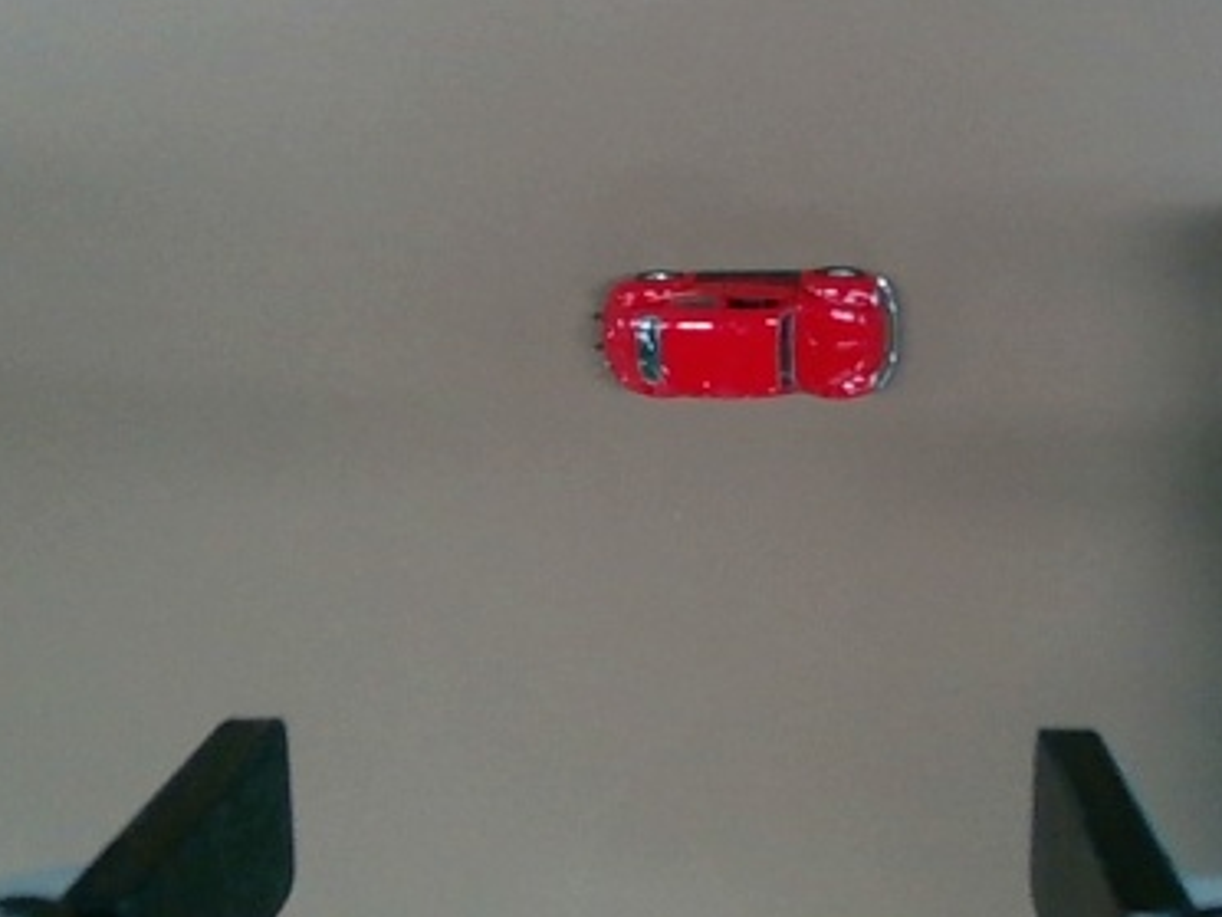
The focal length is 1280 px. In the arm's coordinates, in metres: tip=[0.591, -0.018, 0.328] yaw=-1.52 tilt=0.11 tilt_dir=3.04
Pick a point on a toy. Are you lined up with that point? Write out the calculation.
Toy: pixel (688, 336)
Where the gripper would land: (733, 260)
Offset right in the image ≈ -0.016 m
Offset up in the image ≈ -0.023 m
Image right, in the arm's axes = (cos(yaw), sin(yaw)) = (cos(-1.52), sin(-1.52)) = (0.051, -0.999)
Image up, in the arm's axes = (-sin(yaw), cos(yaw)) = (0.999, 0.051)
Move = offset right * image right + offset up * image up = -0.016 * (0.051, -0.999) + (-0.023) * (0.999, 0.051) = (-0.024, 0.015) m
Goal = tip + move = (0.591, -0.018) + (-0.024, 0.015) = (0.567, -0.003) m
Length of the move = sqrt((-0.024)^2 + 0.015^2) = 0.028 m
Lined up (within 0.02 m)? 0.028 >= 0.02, so no
